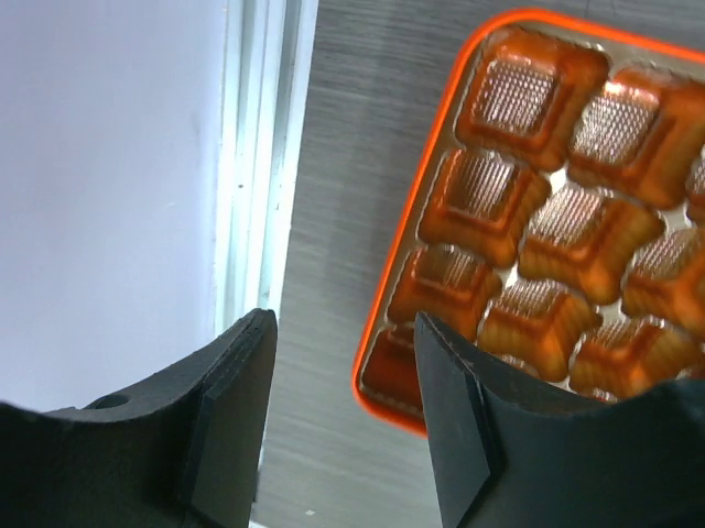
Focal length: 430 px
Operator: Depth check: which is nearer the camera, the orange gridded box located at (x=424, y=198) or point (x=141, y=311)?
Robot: the orange gridded box located at (x=424, y=198)
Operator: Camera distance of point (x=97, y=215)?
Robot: approximately 21.0 cm
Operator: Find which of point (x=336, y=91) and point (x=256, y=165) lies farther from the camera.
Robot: point (x=256, y=165)
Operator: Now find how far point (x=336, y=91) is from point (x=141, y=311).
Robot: approximately 17.7 cm
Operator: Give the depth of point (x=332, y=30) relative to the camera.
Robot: approximately 20.5 cm
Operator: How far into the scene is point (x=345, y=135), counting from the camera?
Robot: approximately 22.3 cm
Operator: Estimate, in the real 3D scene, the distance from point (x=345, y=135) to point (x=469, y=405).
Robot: approximately 17.1 cm
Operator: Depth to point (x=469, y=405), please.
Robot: approximately 8.4 cm
